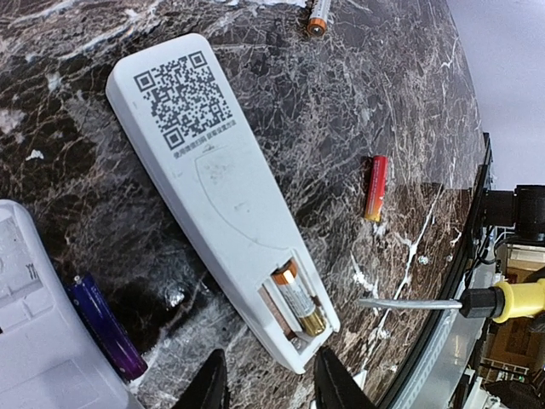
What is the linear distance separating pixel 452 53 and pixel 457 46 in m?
0.06

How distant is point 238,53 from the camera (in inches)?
4.63

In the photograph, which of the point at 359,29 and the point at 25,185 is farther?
the point at 359,29

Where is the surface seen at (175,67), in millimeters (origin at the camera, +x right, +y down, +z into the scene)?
(-27, -42, 80)

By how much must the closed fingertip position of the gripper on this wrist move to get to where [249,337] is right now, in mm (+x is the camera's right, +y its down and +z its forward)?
(-10, 9, 37)

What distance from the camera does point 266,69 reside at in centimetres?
12.8

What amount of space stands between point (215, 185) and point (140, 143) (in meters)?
0.03

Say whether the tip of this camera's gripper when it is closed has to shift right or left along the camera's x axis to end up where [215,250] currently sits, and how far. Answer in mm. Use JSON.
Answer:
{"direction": "left", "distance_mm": 19}

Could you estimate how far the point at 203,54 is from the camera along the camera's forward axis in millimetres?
86

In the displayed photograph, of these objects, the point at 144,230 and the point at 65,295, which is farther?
the point at 144,230

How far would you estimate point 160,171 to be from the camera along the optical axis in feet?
0.28

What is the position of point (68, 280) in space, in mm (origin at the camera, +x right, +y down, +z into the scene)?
(-67, 25, 81)

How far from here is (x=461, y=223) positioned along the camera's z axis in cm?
34.7

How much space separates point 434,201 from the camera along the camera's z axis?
0.27 m

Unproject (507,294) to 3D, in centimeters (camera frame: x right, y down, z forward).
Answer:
(10.3, 3.8, 9.0)

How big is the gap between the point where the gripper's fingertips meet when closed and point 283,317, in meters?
0.03

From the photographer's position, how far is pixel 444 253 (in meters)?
0.30

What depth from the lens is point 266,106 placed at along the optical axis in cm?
12.9

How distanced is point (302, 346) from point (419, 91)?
0.808ft

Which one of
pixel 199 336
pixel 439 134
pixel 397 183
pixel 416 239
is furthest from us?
pixel 439 134

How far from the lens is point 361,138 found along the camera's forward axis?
0.18 metres

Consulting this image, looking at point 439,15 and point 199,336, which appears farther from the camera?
point 439,15

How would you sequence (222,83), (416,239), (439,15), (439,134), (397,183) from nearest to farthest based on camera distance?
(222,83) < (397,183) < (416,239) < (439,134) < (439,15)

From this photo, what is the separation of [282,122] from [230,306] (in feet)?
0.29

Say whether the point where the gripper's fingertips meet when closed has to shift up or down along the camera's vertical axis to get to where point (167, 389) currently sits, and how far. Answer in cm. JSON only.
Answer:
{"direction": "down", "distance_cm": 2.5}

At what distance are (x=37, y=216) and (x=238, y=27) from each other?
0.368 ft

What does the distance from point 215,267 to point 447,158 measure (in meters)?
0.31
